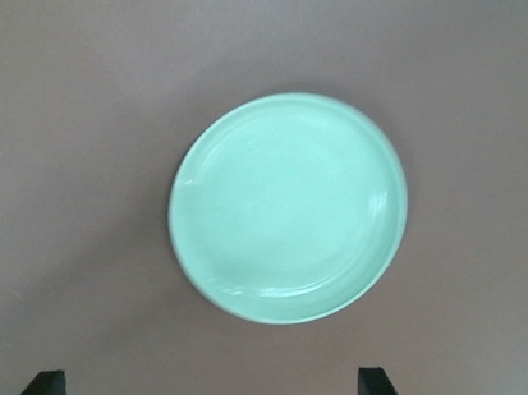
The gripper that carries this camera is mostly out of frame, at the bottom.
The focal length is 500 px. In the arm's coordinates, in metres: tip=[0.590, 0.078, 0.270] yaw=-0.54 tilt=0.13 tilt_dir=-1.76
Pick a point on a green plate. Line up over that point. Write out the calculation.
Green plate: at (288, 211)
Where the gripper would land: (214, 195)
Error right in the picture ≈ 0.064 m
Error up in the picture ≈ -0.017 m
Picture right, in the arm's axes = (cos(yaw), sin(yaw)) = (cos(-0.54), sin(-0.54)) = (0.858, -0.514)
Picture up, in the arm's axes = (-sin(yaw), cos(yaw)) = (0.514, 0.858)
Move = error right · picture right + error up · picture up = 0.064 · (0.858, -0.514) + (-0.017) · (0.514, 0.858) = (0.046, -0.047) m
Goal = tip + move = (0.590, 0.078) + (0.046, -0.047) = (0.636, 0.031) m
Distance to move = √(0.046² + (-0.047)²) = 0.066 m
Lined up to begin with (within 0.02 m)? 0.066 ≥ 0.02, so no
